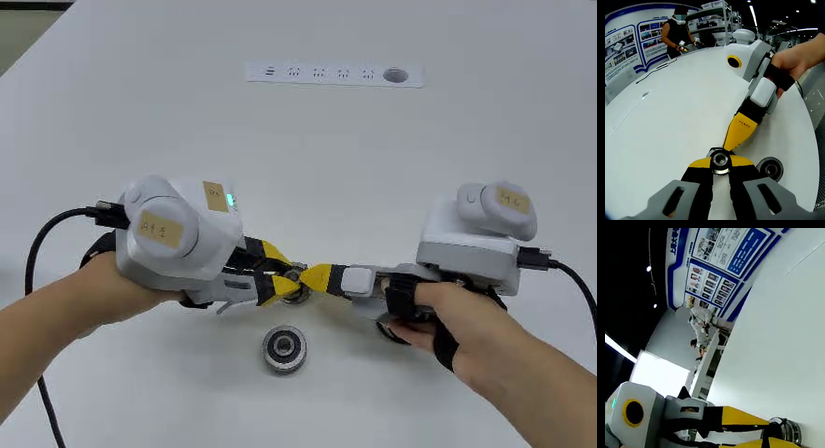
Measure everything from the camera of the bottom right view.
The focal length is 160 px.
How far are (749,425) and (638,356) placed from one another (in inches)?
177.12

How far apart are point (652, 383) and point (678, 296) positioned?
7.518 feet

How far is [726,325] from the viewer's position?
2264mm

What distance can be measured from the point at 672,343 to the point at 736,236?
319.3 centimetres

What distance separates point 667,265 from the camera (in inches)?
117.40

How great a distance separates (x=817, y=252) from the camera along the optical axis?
245mm

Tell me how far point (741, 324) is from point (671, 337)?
157.44 inches

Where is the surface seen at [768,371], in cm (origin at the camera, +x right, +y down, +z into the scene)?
(7.8, 4.9, 21.7)

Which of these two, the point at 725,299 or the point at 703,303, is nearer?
the point at 725,299

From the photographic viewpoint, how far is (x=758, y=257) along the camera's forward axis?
2.113 m

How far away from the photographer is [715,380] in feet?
2.046

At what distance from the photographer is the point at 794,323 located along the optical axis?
0.673ft

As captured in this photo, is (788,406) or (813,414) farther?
(788,406)

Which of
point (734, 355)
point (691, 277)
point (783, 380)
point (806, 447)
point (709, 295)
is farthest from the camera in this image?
point (709, 295)

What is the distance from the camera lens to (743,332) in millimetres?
504

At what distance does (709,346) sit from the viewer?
2.141 meters

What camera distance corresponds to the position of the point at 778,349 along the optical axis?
21.9cm

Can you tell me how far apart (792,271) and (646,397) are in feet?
1.311

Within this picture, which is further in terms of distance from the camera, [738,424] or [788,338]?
[788,338]

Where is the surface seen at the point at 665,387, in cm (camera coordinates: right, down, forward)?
(-136.1, 121.7, 389.1)

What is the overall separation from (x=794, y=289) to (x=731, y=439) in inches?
11.98

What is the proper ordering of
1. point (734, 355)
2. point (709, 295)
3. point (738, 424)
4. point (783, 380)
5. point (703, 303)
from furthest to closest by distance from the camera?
point (703, 303), point (709, 295), point (734, 355), point (783, 380), point (738, 424)

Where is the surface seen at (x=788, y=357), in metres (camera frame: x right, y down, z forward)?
(0.092, 0.023, 0.180)
